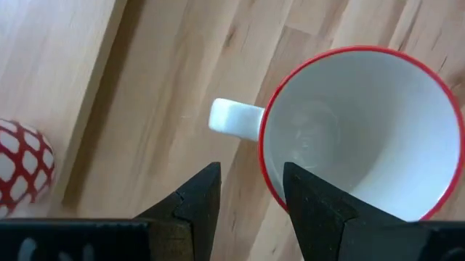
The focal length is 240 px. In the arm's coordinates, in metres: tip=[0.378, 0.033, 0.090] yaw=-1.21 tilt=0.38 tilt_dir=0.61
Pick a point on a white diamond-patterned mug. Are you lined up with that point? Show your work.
White diamond-patterned mug: pixel (26, 152)
Where the gripper would land: (257, 156)
Offset right in the image ≈ -0.147 m
Offset up in the image ≈ 0.007 m
Image right, in the arm's axes = (cos(yaw), sin(yaw)) = (cos(-1.21), sin(-1.21)) = (0.353, -0.936)
Image up, in the arm's axes = (-sin(yaw), cos(yaw)) = (0.936, 0.353)
Move = offset right · image right + offset up · image up = -0.147 · (0.353, -0.936) + 0.007 · (0.936, 0.353) = (-0.045, 0.140) m
New position = tip + move = (0.378, 0.033) + (-0.045, 0.140) = (0.333, 0.173) m
Distance to move = √((-0.045)² + 0.140²) = 0.147 m
Lined up (within 0.02 m)? 0.147 ≥ 0.02, so no
